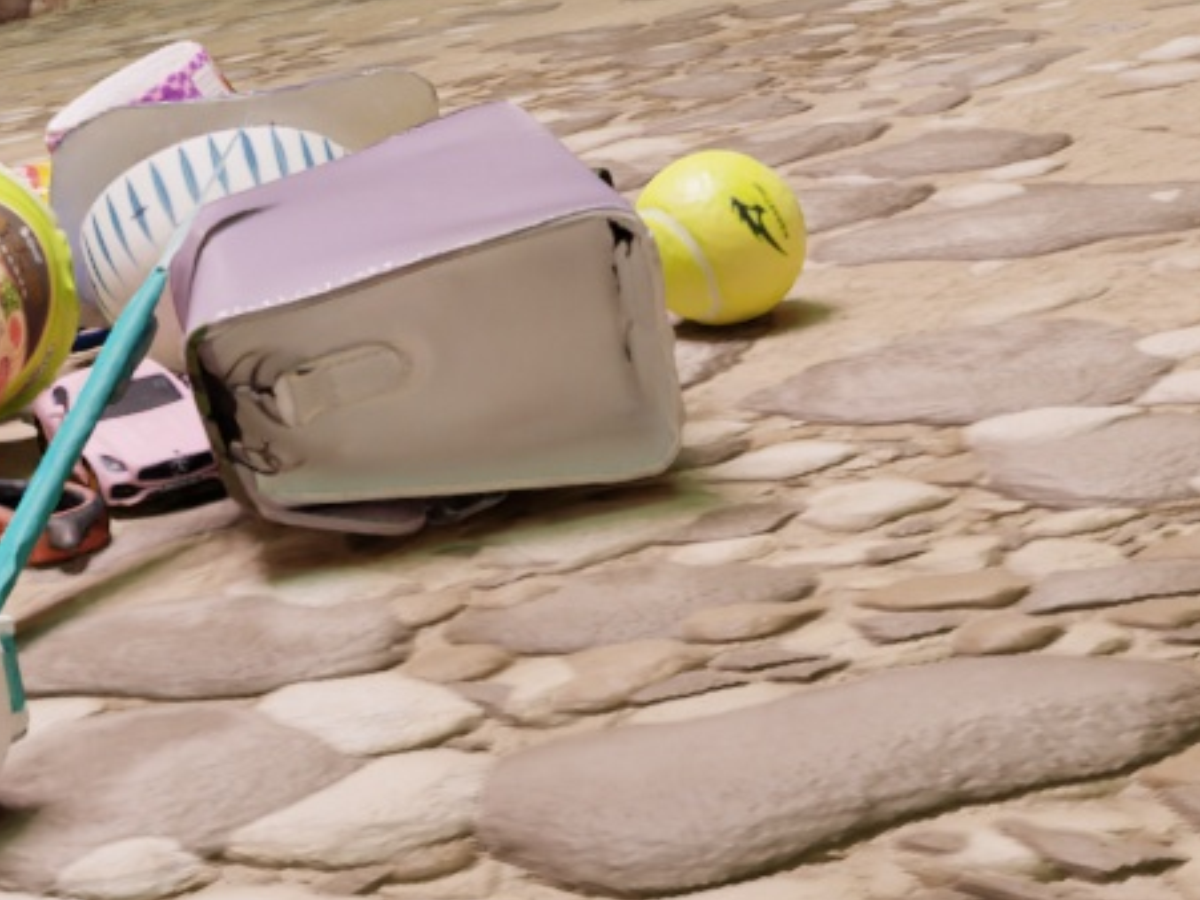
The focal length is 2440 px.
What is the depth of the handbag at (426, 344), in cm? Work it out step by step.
Endpoints: (179, 367), (660, 260)
True size ≈ 16.1 cm
Size in pixels = √((660 - 179)² + (367 - 260)²) = 493 px
Distance = focal length × true size / size in pixels = 2440 × 16.1 / 493 = 79.7 cm
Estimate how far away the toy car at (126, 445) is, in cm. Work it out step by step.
Endpoints: (30, 420), (204, 422)
True size ≈ 6.1 cm
Size in pixels = √((204 - 30)² + (422 - 420)²) = 174 px
Distance = focal length × true size / size in pixels = 2440 × 6.1 / 174 = 85.5 cm
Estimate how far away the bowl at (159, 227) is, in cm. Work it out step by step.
Endpoints: (329, 135), (151, 353)
True size ≈ 10.9 cm
Size in pixels = √((329 - 151)² + (353 - 135)²) = 281 px
Distance = focal length × true size / size in pixels = 2440 × 10.9 / 281 = 94.6 cm
